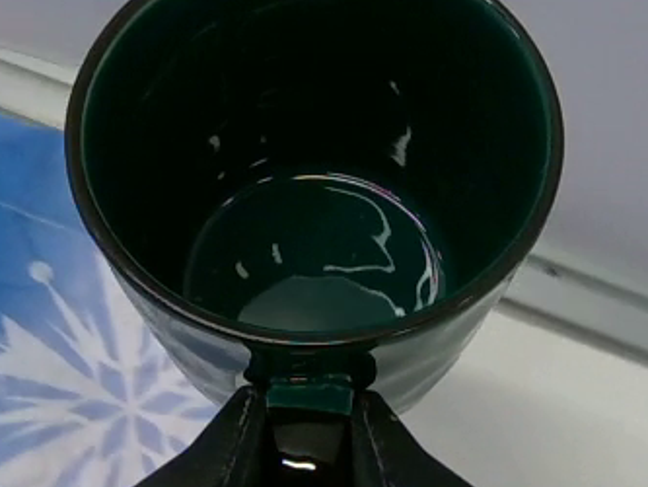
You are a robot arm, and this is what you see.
Of the two, the spot at pixel (80, 256) and the dark green mug at pixel (314, 123), the one nearest the camera is the dark green mug at pixel (314, 123).
The spot at pixel (543, 417) sits 13 in from the camera.
From where the picture was taken, the spot at pixel (218, 65) is about 7 in away.
From the viewpoint of this photo, the spot at pixel (427, 112) is 7 in away.
Looking through the camera, the spot at pixel (26, 174) is about 15 in away.
In this image, the depth of the spot at pixel (483, 347) is roughly 14 in.
